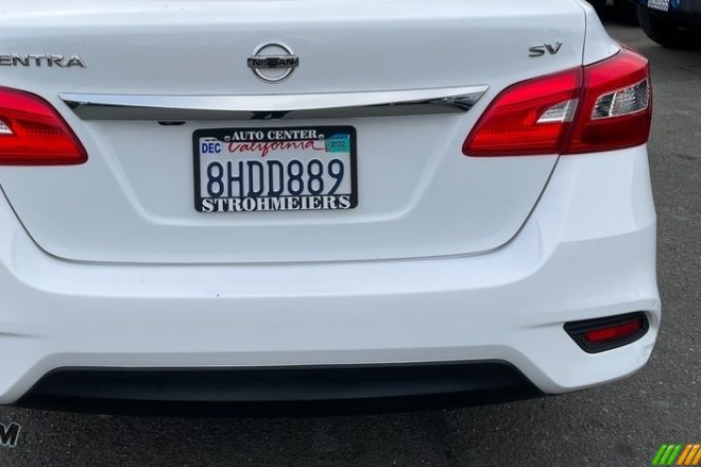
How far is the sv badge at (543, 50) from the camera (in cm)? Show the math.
Edge pixels: (528, 48), (563, 44)
Actual span ~ 7.8 cm
Apparent span = sqrt((563 - 528)**2 + (48 - 44)**2) = 35 px
Focal length ~ 820 px
Depth = focal length * actual span / apparent span = 820 * 7.8 / 35 = 182.7 cm
